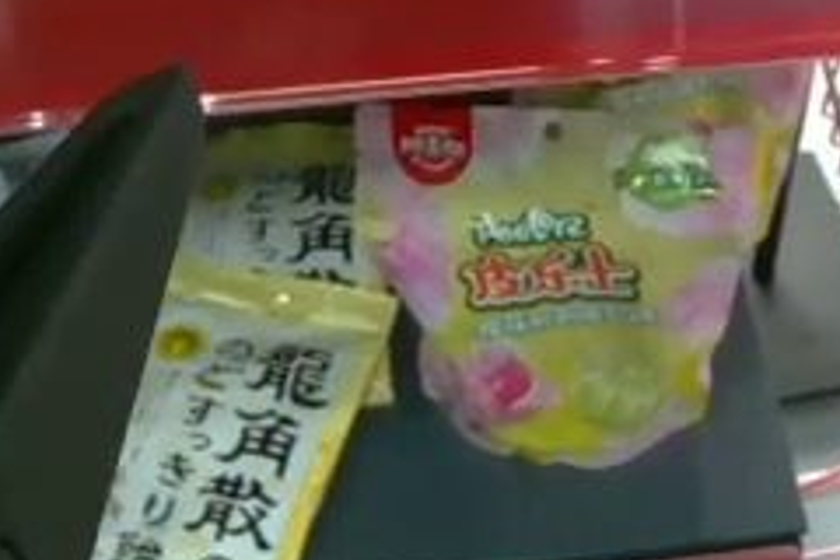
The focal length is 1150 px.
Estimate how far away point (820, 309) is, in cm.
120.6
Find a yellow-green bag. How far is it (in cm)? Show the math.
Location: (561, 264)
Edges: (394, 280), (737, 293)
Size in the image = √((737 − 394)² + (293 − 280)²) = 343 px
Actual size ≈ 15.5 cm
Depth = focal length × actual size ÷ size in the image = 1150 × 15.5 ÷ 343 = 52.0 cm
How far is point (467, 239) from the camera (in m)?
0.494
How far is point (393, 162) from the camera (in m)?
0.487
